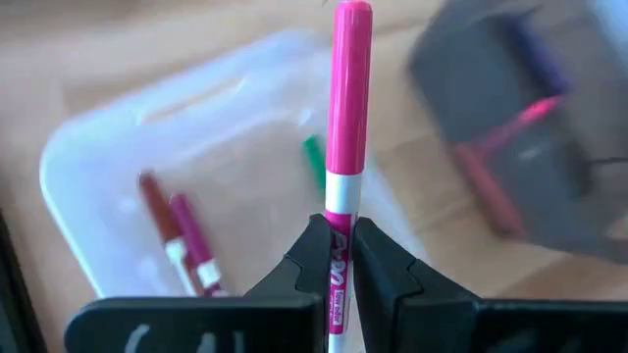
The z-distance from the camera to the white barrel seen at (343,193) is 96 mm.
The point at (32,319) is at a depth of 186 mm.
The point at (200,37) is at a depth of 230 mm.
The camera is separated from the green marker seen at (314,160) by 224 mm.
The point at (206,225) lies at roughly 209 mm from the camera.
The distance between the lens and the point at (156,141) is 213 mm.
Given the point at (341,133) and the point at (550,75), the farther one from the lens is the point at (550,75).
